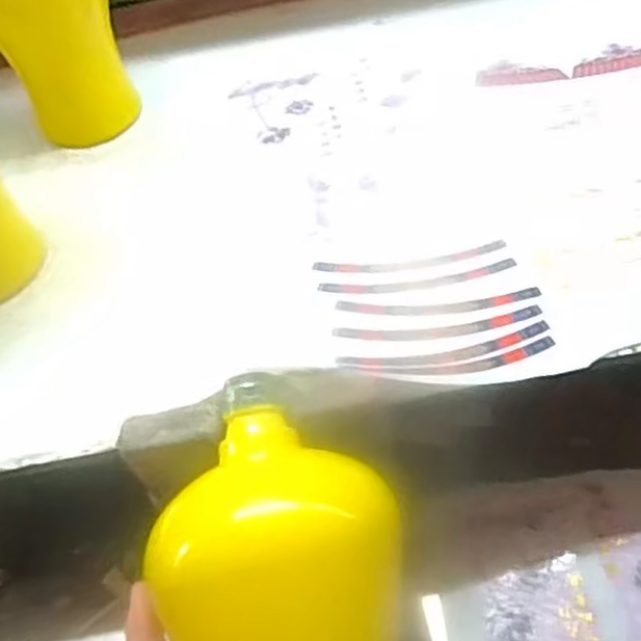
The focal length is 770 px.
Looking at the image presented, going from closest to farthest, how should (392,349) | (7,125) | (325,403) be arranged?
1. (325,403)
2. (392,349)
3. (7,125)

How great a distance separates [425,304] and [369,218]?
0.08 m

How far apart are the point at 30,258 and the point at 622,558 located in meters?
0.39

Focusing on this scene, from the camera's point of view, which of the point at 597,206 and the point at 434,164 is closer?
the point at 597,206

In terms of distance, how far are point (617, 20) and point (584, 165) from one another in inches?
6.62

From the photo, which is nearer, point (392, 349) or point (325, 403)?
point (325, 403)

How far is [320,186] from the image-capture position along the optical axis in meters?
0.49

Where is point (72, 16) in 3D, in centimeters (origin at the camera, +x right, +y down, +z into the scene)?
(-15.4, -19.1, 49.5)

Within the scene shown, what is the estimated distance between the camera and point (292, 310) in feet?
1.39

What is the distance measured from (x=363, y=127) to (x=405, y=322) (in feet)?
0.58

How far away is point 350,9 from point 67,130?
241 millimetres

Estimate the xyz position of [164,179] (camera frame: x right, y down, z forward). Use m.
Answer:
(-0.101, -0.094, 0.517)

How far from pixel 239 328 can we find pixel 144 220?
0.12 meters

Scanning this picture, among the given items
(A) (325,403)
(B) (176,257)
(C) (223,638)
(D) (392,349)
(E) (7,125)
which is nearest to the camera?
(C) (223,638)

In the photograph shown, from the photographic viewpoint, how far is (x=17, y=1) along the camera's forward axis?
47.5 centimetres

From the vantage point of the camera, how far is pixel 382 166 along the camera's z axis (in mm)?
494

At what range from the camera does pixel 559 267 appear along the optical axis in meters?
0.41

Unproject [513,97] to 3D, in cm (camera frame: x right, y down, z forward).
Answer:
(13.4, -15.4, 51.4)

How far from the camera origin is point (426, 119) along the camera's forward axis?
1.689ft

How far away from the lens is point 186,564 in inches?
12.15

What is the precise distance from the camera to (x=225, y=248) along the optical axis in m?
0.47

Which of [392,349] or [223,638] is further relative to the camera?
[392,349]

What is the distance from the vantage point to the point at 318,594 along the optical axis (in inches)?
12.01
